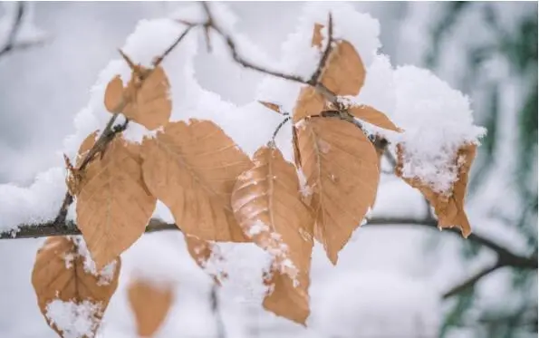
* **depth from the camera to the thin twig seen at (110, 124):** 382 mm
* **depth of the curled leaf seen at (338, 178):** 379 mm
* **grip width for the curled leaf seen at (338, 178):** 30 mm
